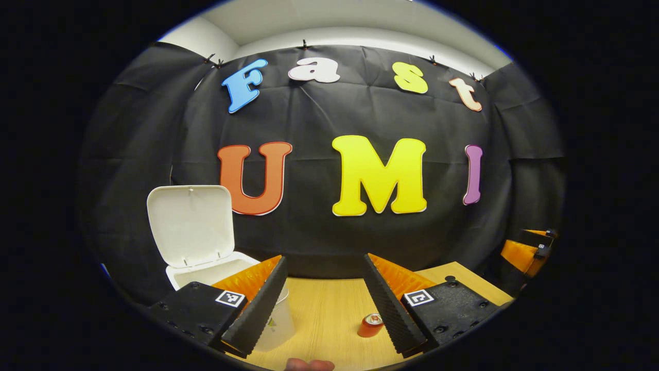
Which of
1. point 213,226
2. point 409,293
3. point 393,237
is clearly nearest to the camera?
point 409,293

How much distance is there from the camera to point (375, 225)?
0.547 meters

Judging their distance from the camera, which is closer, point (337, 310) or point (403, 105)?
point (337, 310)

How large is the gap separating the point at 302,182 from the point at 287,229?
7.82 inches

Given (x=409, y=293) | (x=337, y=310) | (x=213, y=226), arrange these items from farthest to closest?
(x=337, y=310), (x=213, y=226), (x=409, y=293)

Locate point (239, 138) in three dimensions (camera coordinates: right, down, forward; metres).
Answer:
(-0.359, -0.236, 0.570)

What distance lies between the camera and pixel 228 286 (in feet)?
0.252

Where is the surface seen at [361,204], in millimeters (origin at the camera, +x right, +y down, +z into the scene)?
(114, 57, 551)

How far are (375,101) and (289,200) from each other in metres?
0.563

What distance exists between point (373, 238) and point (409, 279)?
0.487 metres

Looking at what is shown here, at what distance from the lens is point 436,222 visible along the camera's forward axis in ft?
1.751

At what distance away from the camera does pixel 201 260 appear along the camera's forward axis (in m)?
0.241

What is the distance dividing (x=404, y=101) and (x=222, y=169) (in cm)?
82.5

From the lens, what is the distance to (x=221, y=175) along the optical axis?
0.549 m

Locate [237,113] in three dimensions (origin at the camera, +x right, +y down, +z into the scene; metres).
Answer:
(-0.405, -0.388, 0.577)

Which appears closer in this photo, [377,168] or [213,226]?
[213,226]

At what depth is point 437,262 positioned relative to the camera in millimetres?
565

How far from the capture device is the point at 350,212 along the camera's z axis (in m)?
0.552

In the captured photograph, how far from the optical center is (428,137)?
0.543 meters

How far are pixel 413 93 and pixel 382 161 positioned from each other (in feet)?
1.448

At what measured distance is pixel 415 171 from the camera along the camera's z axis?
54.2 centimetres

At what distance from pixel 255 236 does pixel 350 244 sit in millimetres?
352

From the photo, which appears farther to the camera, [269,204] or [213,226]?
[269,204]
